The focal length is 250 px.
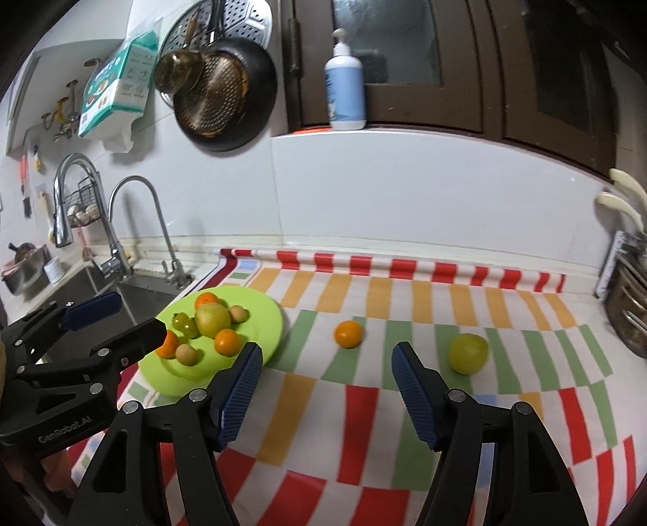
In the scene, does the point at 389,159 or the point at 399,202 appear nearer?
the point at 389,159

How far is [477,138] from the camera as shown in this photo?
0.322 meters

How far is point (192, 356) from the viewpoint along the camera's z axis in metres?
0.272

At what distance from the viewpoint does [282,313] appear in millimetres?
369

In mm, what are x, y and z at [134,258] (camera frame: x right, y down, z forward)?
(-611, -63, 616)

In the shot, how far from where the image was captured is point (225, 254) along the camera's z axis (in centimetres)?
50.4

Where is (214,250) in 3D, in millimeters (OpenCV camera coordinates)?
(-244, -62, 502)

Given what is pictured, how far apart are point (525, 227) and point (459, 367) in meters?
0.296

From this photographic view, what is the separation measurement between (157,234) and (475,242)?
2.467ft

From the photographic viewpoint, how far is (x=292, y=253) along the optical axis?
17.88 inches

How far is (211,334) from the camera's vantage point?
0.301 m

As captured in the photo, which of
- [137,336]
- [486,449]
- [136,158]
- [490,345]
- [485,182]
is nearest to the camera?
[137,336]

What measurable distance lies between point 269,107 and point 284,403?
426 millimetres

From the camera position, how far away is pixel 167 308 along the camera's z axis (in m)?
0.353

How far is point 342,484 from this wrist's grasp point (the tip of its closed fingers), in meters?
0.146

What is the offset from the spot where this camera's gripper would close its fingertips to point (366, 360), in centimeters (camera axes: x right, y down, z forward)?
(4.6, 6.2, 15.6)

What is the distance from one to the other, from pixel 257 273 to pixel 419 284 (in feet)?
1.001

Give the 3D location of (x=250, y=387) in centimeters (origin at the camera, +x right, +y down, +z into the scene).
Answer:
(-3.2, 4.5, 9.4)

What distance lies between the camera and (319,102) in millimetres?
378

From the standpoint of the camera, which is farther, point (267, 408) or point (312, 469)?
point (267, 408)

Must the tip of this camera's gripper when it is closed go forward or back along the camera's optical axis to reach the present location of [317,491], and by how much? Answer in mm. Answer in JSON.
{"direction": "forward", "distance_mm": 27}

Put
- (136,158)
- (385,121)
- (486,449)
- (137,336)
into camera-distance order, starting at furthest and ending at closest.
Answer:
(136,158) → (385,121) → (486,449) → (137,336)

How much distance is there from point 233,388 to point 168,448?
0.218 m

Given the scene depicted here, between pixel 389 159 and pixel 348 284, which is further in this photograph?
pixel 348 284

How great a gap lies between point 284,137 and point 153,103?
36.8 centimetres

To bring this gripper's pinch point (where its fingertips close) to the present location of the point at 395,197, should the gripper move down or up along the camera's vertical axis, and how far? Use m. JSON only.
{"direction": "up", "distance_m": 0.168}

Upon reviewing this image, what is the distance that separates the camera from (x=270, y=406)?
237 mm
